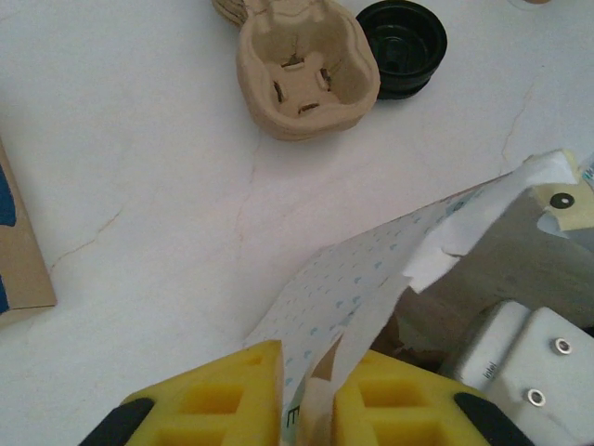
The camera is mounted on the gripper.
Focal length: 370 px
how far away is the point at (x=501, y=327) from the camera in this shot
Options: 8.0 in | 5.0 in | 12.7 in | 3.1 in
5.0 in
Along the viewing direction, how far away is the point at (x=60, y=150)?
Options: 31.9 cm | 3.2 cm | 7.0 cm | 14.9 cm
31.9 cm
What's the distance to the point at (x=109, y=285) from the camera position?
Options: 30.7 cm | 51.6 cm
30.7 cm
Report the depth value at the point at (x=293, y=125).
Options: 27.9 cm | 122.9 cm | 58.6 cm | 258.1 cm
27.9 cm
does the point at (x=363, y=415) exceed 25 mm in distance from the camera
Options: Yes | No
Yes
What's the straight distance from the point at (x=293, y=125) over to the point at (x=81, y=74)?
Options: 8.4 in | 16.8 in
8.4 in
